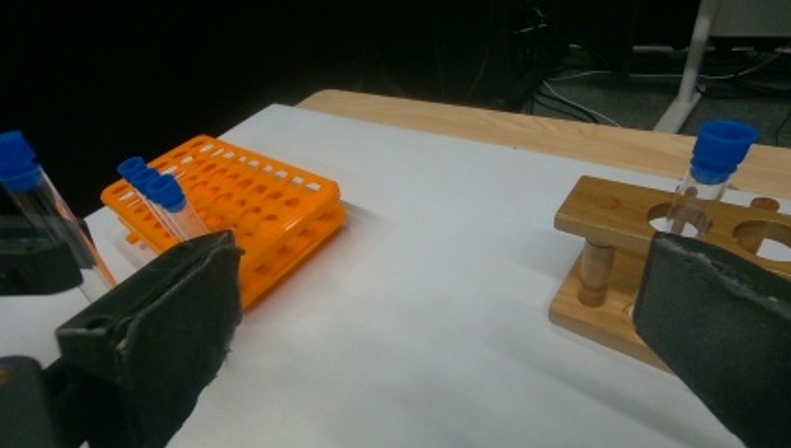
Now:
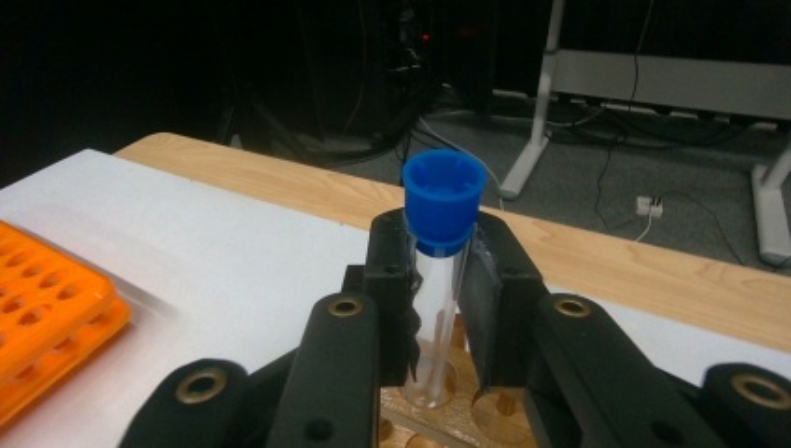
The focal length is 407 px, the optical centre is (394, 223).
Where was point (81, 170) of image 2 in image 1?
[275, 118]
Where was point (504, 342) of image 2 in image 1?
on the gripper
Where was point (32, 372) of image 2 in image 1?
[286, 250]
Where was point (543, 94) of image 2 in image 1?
[699, 42]
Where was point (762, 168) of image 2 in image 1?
out of view
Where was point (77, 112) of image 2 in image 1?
[241, 89]
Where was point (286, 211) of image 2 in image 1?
[458, 141]
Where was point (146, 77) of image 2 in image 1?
[291, 55]
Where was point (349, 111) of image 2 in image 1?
[473, 76]
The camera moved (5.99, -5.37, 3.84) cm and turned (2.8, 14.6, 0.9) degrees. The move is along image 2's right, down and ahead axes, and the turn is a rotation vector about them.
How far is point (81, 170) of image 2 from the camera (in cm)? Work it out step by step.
In image 1: (275, 118)
Lens distortion: small
Without the rotation = (275, 118) rotated by (-2.8, -14.6, -0.9) degrees = (151, 131)
Disparity in x = 151 − 81 = 70 px
Pixels from centre = 151 − 394 = -243 px
Depth = (focal length × move right − pixels from centre × move ahead) ÷ disparity = (407 × 5.99 − (-243) × 3.84) ÷ 70 = (2437.93 − (-933.12)) ÷ 70 = 3371.05 ÷ 70 = 48.2 cm
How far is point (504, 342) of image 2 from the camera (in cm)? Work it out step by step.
In image 1: it moves with the camera, so can't triangulate
Depth by eye ≈ 7.8 cm
